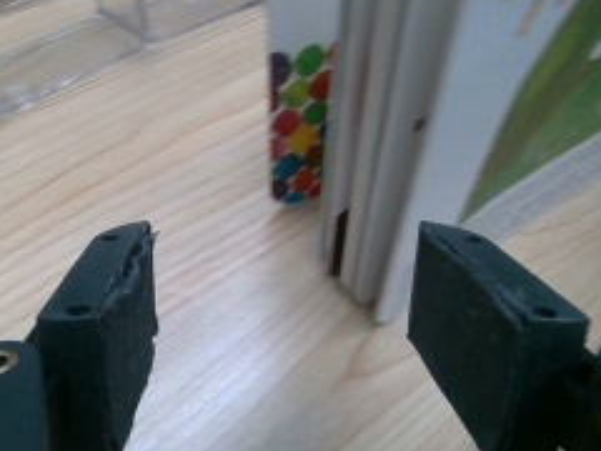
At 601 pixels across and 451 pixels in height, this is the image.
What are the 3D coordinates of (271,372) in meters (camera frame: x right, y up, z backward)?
(-0.008, -0.039, -0.145)

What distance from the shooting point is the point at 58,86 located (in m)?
0.232

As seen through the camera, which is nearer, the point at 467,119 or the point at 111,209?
the point at 467,119

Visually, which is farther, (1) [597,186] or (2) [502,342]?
(1) [597,186]

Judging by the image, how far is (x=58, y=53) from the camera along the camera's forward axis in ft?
0.823

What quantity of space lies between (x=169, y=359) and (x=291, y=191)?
70mm

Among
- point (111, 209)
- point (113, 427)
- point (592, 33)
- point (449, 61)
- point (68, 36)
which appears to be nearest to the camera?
point (113, 427)

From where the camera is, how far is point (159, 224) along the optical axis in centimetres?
17.9

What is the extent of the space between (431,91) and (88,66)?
0.618 ft

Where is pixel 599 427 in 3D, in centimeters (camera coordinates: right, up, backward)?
(3.3, -2.3, -6.5)

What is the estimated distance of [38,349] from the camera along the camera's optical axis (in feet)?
0.211

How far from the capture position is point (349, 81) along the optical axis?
12.1 cm

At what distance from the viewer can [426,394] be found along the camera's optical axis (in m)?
0.143

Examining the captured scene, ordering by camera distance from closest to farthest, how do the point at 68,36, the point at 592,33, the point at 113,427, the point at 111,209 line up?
1. the point at 113,427
2. the point at 592,33
3. the point at 111,209
4. the point at 68,36

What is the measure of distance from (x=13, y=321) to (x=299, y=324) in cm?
8.4

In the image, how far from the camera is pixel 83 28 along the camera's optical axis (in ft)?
0.879

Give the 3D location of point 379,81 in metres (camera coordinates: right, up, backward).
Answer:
(0.015, 0.029, -0.111)

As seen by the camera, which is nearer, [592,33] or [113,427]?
[113,427]

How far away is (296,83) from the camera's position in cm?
15.4

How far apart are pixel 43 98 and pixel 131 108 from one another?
0.137ft

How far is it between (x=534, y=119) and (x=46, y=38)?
231 mm

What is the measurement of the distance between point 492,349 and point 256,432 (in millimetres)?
75

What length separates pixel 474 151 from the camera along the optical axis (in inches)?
5.13
